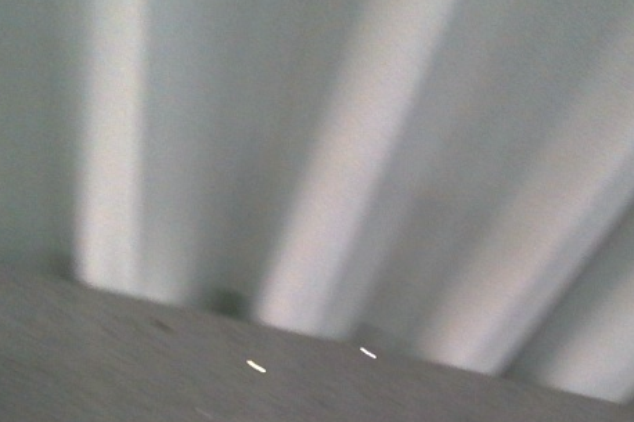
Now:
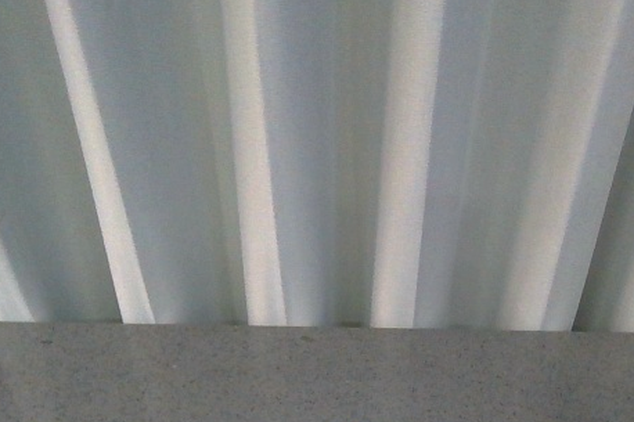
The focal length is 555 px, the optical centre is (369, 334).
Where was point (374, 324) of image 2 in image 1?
[261, 318]
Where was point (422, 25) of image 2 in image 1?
out of view
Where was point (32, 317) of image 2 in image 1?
out of view
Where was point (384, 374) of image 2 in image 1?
[257, 408]
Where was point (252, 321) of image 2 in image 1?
[82, 280]
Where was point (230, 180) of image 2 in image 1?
[75, 62]
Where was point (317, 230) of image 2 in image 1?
[204, 178]
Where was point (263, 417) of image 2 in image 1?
out of view
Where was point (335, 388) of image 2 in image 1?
out of view
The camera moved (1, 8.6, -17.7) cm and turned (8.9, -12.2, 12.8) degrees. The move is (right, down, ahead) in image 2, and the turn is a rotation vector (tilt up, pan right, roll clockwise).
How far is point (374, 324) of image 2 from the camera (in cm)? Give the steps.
Same point in image 1: (261, 318)
Lens distortion: small
Corrected for the turn = (261, 318) rotated by (-8.9, 12.2, -12.8) degrees = (388, 415)
Shift in y = 415 - 324 = 91 px
Pixels from centre = 415 - 334 = 81 px
Depth = (focal length * move down - pixels from centre * move ahead) / shift = (555 * 8.6 - 81 * (-17.7)) / 91 = (4773 - (-1433.7)) / 91 = 6206.7 / 91 = 68.2 cm
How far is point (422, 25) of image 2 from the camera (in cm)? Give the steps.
Same point in image 1: out of view, so can't triangulate
Estimated depth: about 47.7 cm
